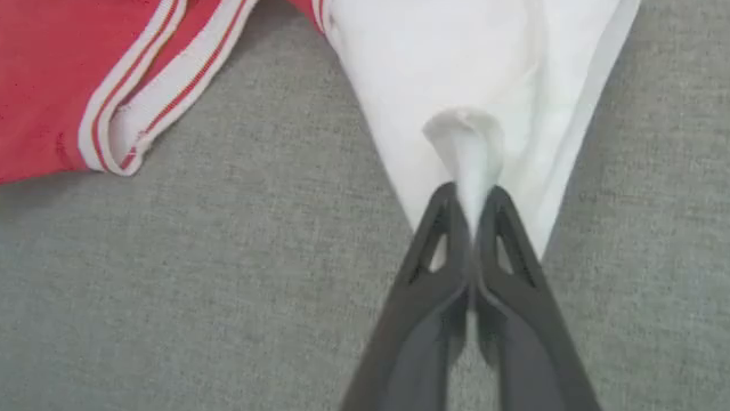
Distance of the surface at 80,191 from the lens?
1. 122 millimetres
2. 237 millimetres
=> 2
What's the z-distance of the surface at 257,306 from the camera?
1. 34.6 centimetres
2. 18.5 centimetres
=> 2
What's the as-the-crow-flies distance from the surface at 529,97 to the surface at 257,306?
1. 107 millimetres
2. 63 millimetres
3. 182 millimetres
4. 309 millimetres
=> 1
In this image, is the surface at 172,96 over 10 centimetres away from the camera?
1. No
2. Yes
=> 2
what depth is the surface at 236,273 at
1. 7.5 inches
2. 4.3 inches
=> 1
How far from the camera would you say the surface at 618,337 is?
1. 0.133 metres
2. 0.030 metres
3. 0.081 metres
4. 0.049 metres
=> 1
